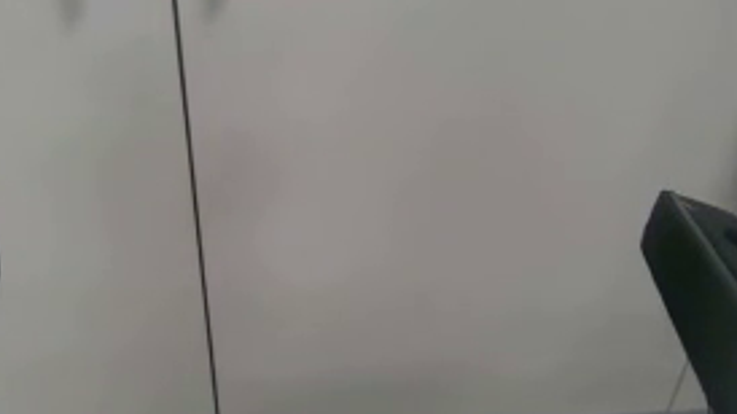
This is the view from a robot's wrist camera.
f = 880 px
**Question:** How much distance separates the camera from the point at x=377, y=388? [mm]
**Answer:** around 748 mm

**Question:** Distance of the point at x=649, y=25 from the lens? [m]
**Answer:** around 0.583 m

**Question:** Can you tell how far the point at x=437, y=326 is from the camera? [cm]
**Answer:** around 71.4 cm

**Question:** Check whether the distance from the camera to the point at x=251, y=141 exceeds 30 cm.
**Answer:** yes

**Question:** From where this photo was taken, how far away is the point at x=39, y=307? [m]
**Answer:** around 0.624 m

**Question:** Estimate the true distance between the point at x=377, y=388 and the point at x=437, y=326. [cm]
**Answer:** around 8.2 cm

